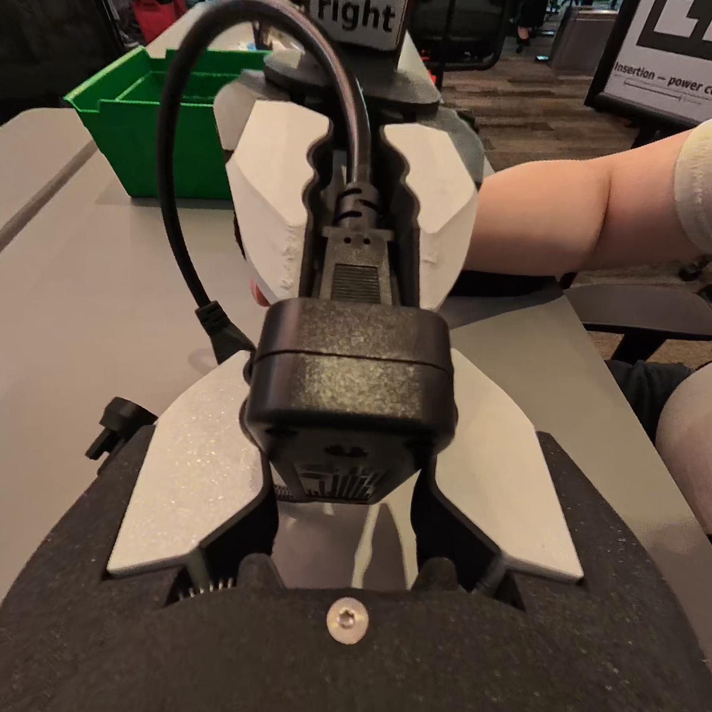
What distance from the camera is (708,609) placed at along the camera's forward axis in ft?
0.62

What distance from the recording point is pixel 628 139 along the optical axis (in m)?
2.46

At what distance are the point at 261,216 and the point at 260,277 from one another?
0.02 m

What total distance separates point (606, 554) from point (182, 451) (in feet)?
0.29

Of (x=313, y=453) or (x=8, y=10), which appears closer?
(x=313, y=453)

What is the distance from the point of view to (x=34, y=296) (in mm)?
325

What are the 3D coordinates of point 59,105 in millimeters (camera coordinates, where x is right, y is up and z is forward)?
(-994, 832, 1206)

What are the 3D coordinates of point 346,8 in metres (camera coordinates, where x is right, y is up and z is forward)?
(-0.004, 0.142, 0.153)

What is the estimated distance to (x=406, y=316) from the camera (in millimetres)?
67

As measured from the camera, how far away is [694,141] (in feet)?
0.89

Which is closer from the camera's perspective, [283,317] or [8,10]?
[283,317]

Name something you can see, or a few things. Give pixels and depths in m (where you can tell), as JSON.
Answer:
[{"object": "green plastic bin", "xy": [143, 121], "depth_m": 0.370}, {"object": "chunky black power-strip block", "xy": [350, 378], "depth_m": 0.059}, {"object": "black power cord", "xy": [167, 148]}, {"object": "grey folding table", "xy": [48, 319], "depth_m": 0.308}]

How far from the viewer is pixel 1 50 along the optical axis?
1090 mm

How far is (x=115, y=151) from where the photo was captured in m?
0.40

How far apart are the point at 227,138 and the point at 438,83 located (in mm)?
2104

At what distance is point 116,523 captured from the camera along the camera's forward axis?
0.06m

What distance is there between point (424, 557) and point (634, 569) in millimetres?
154

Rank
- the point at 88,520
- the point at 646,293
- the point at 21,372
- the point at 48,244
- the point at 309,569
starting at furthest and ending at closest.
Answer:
the point at 646,293 > the point at 48,244 > the point at 21,372 > the point at 309,569 > the point at 88,520
